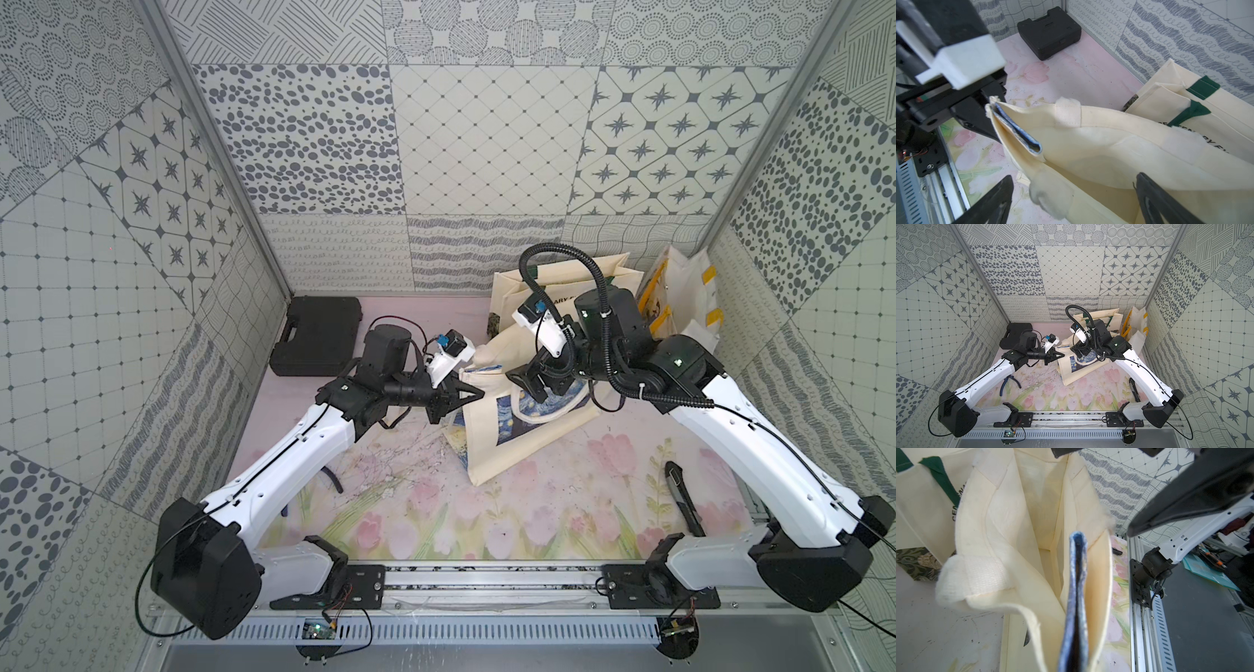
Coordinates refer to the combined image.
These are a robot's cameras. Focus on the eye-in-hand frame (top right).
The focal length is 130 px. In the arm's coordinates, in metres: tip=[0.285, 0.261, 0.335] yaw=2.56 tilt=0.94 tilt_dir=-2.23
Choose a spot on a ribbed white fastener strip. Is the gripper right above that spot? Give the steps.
Ribbed white fastener strip: pixel (1068, 114)
Going straight down, the gripper lands at: (1063, 178)
Offset right in the image ≈ -0.003 m
Offset up in the image ≈ 0.076 m
Image right, in the arm's axes = (cos(yaw), sin(yaw)) = (cos(2.56), sin(2.56)) = (-0.836, 0.549)
Image up, in the arm's axes = (-sin(yaw), cos(yaw)) = (-0.549, -0.836)
Move = offset right · image right + offset up · image up = -0.003 · (-0.836, 0.549) + 0.076 · (-0.549, -0.836) = (-0.039, -0.065) m
Goal = tip + move = (0.285, 0.261) + (-0.039, -0.065) = (0.246, 0.196) m
Length of the move = √((-0.039)² + (-0.065)²) = 0.076 m
Lined up (within 0.02 m)? 0.076 ≥ 0.02, so no
